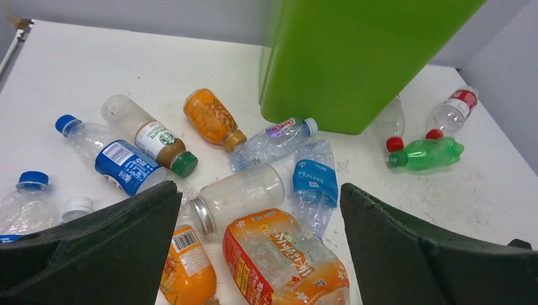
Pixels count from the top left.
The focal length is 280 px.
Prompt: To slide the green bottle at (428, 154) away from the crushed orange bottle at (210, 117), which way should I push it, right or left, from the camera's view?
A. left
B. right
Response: B.

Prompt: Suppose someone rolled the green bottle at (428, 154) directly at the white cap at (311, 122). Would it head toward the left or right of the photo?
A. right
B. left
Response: B.

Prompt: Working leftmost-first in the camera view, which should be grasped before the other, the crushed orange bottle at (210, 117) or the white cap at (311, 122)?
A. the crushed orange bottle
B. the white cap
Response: A.

